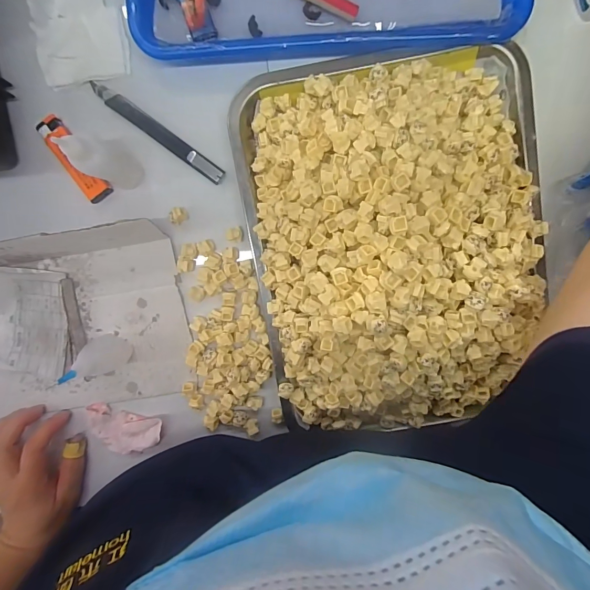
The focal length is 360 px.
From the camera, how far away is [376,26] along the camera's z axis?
1.043ft

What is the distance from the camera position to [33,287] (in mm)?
346

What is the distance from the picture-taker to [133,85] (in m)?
0.327

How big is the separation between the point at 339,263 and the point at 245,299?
4.21 inches

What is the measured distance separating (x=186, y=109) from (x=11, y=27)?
165mm

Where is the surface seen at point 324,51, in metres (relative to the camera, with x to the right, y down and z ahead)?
(0.024, -0.204, 0.300)

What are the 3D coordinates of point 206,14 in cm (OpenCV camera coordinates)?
(-7.6, -23.9, 30.6)

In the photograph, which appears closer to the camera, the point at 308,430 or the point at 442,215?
the point at 442,215

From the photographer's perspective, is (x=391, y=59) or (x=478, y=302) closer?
(x=478, y=302)

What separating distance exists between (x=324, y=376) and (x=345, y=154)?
0.627 ft

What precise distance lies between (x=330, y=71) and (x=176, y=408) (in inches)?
13.82

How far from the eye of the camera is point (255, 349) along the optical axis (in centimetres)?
35.4

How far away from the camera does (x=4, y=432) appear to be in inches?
13.45

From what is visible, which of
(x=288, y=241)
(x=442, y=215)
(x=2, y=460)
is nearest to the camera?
(x=442, y=215)

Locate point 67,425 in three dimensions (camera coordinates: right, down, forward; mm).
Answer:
(-232, 133, 365)

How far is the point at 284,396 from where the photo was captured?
1.102 feet

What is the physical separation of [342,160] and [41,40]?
0.965 feet

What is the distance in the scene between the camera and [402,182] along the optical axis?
26.5 cm

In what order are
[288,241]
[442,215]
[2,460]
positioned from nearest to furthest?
[442,215]
[288,241]
[2,460]

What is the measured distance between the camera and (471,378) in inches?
12.36

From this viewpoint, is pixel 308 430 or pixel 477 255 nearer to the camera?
pixel 477 255

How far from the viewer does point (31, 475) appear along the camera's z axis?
1.122 feet

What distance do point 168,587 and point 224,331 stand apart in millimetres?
269
